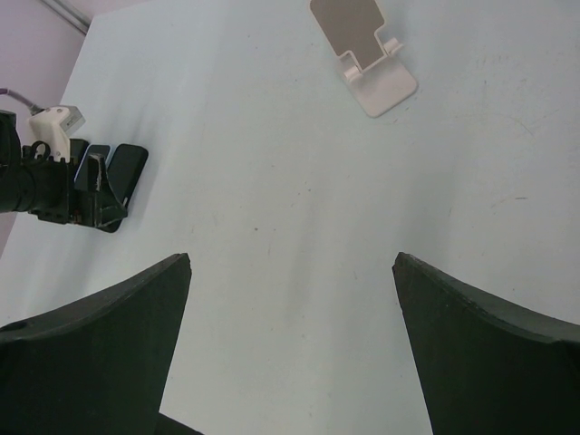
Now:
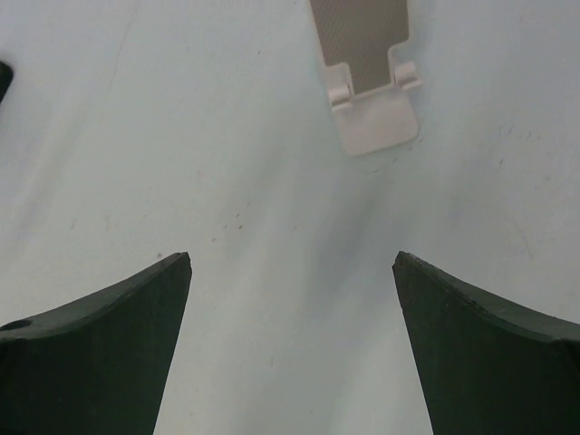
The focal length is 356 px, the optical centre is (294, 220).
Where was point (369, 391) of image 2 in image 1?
hidden
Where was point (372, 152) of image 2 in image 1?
[389, 109]
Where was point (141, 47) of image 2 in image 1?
[218, 105]
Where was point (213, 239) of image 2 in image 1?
[291, 204]
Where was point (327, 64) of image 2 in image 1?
[338, 54]
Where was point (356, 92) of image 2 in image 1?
[363, 68]
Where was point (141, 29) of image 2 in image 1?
[216, 95]
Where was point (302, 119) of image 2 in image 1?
[334, 107]
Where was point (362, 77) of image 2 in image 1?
[364, 56]
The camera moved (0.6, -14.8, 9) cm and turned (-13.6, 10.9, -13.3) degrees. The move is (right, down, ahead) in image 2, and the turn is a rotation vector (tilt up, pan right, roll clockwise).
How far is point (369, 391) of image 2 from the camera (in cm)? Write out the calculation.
Match in image 1: hidden, so can't triangulate
Estimated depth ≈ 28.3 cm
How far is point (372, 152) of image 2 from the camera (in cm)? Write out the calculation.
Match in image 1: (389, 109)
Lens distortion: small
Without the rotation = (389, 109) rotated by (13.6, -10.9, 13.3) degrees = (360, 34)
Disparity in y = 34 - 152 = -118 px
Pixels from centre = 34 - 220 = -186 px
Depth = (focal length · move down - pixels from centre · move ahead) / disparity = (356 · (-14.8) - (-186) · 9) / (-118) = (-5268.8 - (-1674)) / (-118) = -3594.8 / (-118) = 30.5 cm
